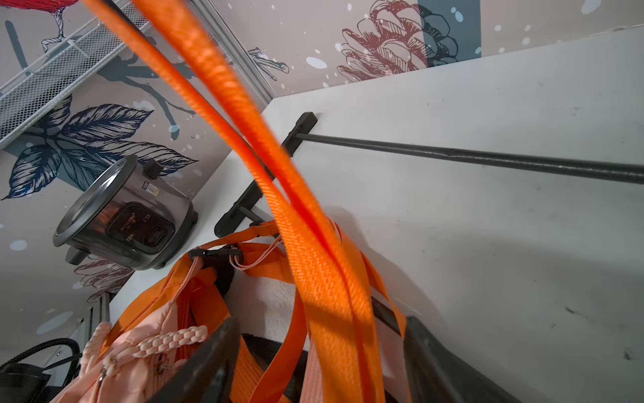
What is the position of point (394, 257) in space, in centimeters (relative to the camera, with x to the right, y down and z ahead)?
(8.0, 5.8, 25.1)

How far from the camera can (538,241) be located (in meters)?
0.193

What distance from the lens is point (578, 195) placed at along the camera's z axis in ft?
0.641

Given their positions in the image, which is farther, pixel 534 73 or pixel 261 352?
pixel 534 73

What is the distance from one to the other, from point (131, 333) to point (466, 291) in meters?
0.325

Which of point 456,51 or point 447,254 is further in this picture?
point 456,51

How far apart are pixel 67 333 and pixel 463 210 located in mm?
925

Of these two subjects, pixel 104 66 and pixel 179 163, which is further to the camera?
pixel 179 163

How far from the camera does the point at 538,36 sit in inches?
12.68

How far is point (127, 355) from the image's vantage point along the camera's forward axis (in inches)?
7.91

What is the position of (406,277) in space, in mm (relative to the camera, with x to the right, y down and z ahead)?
(87, 73, 233)

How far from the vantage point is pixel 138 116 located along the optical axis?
1.945 feet

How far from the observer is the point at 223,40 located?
2.215ft

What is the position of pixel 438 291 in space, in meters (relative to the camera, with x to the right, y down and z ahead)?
(0.108, 0.078, 0.211)

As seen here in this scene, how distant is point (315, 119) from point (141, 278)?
1.801ft

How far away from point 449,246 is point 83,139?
0.782 metres

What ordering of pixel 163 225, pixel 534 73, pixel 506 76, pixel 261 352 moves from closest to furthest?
pixel 261 352 → pixel 534 73 → pixel 506 76 → pixel 163 225

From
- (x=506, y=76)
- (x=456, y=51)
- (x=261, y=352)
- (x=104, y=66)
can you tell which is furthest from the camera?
(x=104, y=66)

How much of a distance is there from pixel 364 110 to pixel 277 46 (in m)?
0.367

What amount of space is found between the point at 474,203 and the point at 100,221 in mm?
582

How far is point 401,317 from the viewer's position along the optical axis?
0.196 meters

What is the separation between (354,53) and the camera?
1.678 feet

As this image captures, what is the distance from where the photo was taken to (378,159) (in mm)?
345
